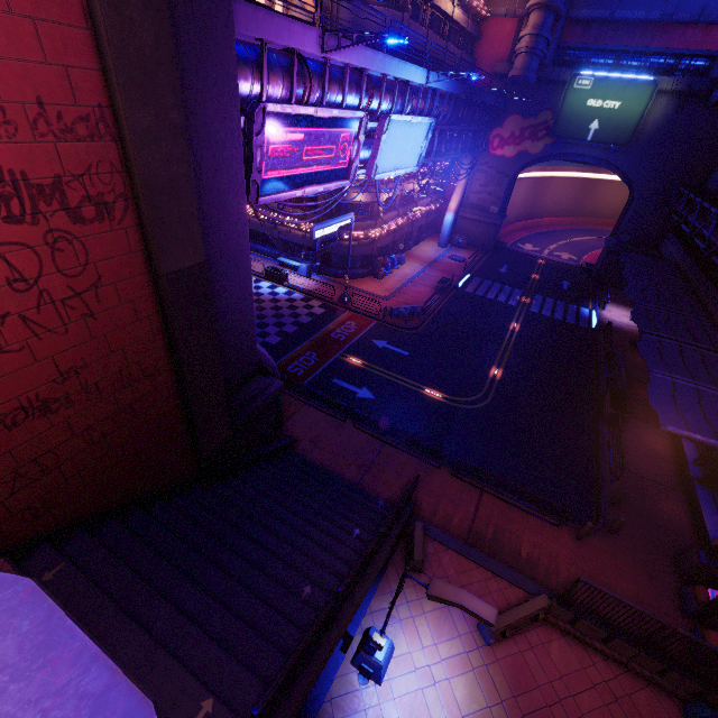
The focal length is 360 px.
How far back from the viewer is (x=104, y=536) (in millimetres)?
8852

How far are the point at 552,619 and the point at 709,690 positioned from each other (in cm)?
415

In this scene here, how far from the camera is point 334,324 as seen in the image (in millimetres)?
27656

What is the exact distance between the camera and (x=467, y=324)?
30.0 metres

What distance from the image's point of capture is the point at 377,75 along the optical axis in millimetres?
18078

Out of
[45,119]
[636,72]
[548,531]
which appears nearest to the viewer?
[45,119]

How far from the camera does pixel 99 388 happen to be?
7.92 meters

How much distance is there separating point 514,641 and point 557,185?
66461 mm

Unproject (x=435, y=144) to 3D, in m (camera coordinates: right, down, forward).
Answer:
(5.90, -16.50, 27.58)

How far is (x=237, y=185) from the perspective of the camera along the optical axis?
1026 cm

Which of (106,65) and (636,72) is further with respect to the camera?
(636,72)

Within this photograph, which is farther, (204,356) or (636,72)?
(636,72)

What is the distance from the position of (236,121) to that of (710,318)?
90.2 ft

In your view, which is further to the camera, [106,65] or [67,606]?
[67,606]

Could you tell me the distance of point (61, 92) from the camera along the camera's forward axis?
5602 mm

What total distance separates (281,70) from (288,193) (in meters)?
3.77

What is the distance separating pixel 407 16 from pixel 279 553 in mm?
33143

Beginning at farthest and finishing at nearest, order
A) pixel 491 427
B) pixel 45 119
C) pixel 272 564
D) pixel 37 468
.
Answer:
pixel 491 427
pixel 272 564
pixel 37 468
pixel 45 119

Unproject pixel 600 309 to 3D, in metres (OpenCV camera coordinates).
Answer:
(23.68, -4.89, 35.16)

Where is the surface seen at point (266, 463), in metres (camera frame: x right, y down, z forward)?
(-3.87, 4.39, 15.02)

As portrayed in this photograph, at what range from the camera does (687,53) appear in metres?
32.6

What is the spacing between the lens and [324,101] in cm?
1413

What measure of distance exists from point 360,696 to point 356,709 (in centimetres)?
31
